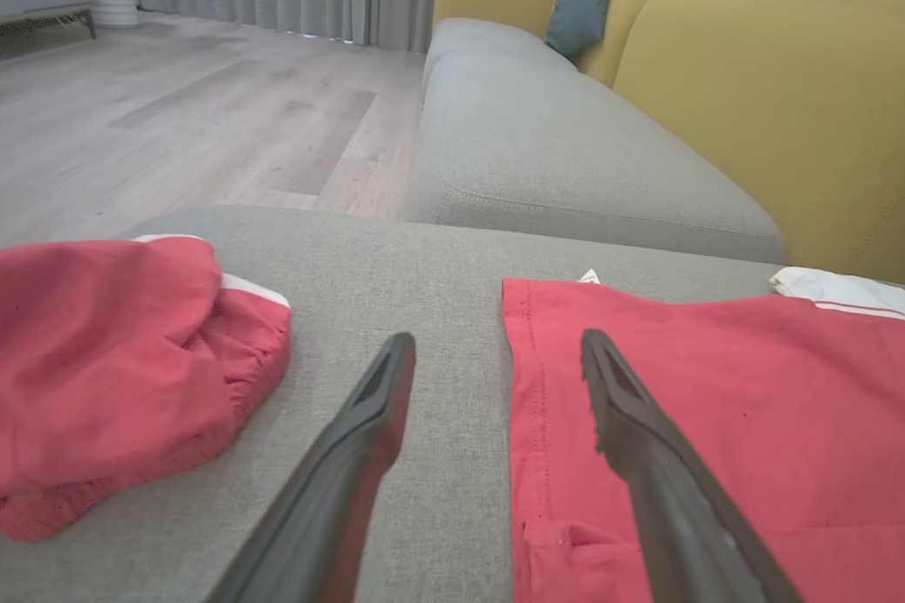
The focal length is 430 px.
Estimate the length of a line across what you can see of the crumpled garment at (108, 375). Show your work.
Physical span ≈ 9.5 cm
Edge pixels: (99, 241), (117, 491)
Apparent span = √((117 - 99)² + (491 - 241)²) = 251 px
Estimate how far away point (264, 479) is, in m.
0.171
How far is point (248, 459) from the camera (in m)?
0.177
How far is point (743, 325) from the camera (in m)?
0.284
